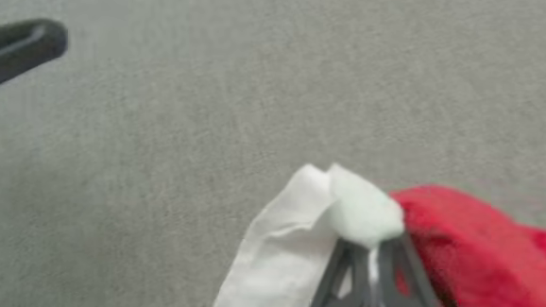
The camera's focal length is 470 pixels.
Input: Can you tell how far pixel (x=524, y=77) is from the camera?
[a] 25.8 centimeters [b] 12.8 centimeters [c] 18.2 centimeters
Output: a
Input: Can you tell how far pixel (x=219, y=43) is from the camera?
[a] 63.2 centimeters [b] 29.5 centimeters
Output: b
Input: Can you tell how far pixel (x=219, y=181) is from the camera?
[a] 38.7 centimeters [b] 23.8 centimeters
Output: b
Input: Can you tell how far pixel (x=545, y=43) is from the camera?
[a] 60.7 centimeters [b] 27.6 centimeters [c] 12.5 centimeters [d] 133.5 centimeters
Output: b
Input: Can you tell how far pixel (x=513, y=119) is from the camera?
[a] 50.8 centimeters [b] 24.0 centimeters
Output: b
Input: Can you tell how far pixel (x=8, y=278) is from the camera?
[a] 11.3 centimeters [b] 23.7 centimeters [c] 5.4 centimeters
Output: b
Input: Could you estimate how far pixel (x=99, y=245) is from the camera?
[a] 23.3 centimeters [b] 87.6 centimeters [c] 169.7 centimeters [d] 45.2 centimeters
Output: a
